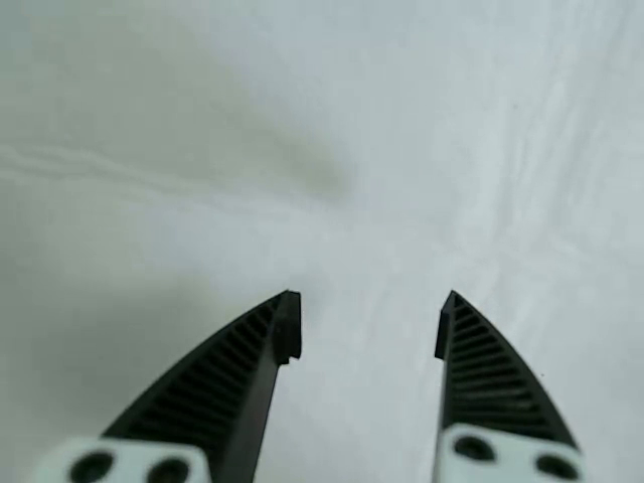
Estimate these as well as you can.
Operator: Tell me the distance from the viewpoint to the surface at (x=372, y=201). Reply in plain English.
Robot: Roughly 165 mm.
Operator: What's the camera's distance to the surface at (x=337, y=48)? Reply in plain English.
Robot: The depth is 152 mm.
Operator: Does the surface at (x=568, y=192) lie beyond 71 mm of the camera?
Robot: Yes
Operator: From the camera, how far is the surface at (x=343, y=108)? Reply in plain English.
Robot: Estimated at 157 mm.
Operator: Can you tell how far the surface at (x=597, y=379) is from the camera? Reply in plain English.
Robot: 176 mm from the camera.
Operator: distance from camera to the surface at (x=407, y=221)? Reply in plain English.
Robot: Maybe 166 mm.
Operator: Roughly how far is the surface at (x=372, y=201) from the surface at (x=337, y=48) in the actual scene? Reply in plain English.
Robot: It's about 53 mm.
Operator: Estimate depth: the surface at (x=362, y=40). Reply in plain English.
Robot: It's about 151 mm away.
